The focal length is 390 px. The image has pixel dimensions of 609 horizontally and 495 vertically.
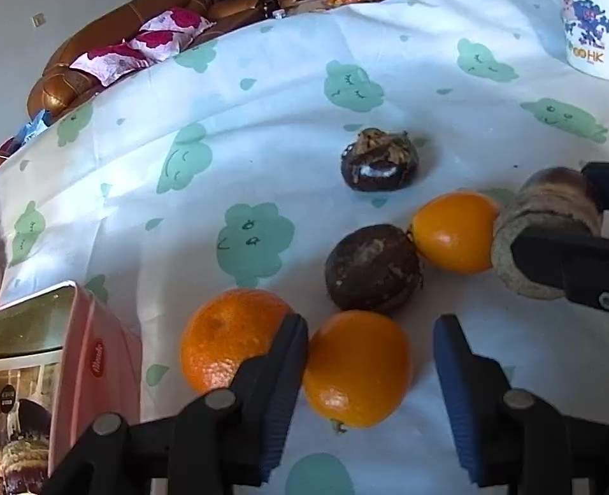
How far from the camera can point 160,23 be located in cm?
239.2

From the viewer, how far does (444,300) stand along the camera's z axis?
15.1 centimetres

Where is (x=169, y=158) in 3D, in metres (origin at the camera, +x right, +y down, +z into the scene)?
(-0.110, -0.069, 0.294)

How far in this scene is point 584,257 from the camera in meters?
0.083

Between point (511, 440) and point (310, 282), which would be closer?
point (511, 440)

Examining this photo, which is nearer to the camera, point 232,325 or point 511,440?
point 511,440

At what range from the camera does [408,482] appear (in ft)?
0.354

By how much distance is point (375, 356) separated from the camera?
0.372 ft

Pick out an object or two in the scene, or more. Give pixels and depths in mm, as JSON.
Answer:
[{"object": "pink tin", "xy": [95, 365], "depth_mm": 139}]

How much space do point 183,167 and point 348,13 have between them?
0.668 ft

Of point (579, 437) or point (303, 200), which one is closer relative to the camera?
point (579, 437)

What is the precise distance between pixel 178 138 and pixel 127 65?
214.1cm

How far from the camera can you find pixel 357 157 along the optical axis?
201 mm

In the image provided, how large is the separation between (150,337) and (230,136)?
0.550 ft

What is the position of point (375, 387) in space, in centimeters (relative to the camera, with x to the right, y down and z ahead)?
(2.0, 4.2, 11.1)

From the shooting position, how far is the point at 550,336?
125 mm

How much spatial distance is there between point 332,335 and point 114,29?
3020 mm

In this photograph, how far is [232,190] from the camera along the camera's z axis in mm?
249
